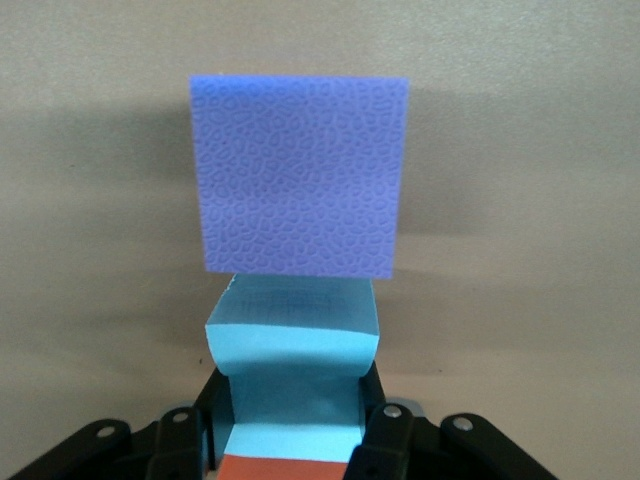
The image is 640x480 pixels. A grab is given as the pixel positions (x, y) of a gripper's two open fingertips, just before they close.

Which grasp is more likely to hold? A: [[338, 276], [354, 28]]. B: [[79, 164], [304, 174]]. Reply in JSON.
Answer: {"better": "A", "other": "finger_hits_object"}

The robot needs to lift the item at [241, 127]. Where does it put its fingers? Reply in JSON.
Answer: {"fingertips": [[314, 276], [315, 28]]}

